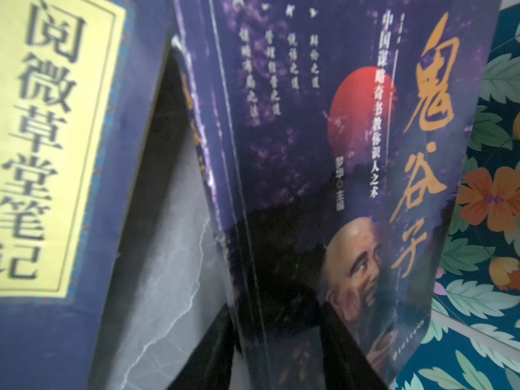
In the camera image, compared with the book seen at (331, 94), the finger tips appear lower.
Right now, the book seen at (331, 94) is 8.6 cm from the gripper tips.
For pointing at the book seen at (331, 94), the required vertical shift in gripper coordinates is up.
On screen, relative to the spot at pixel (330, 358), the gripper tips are higher.
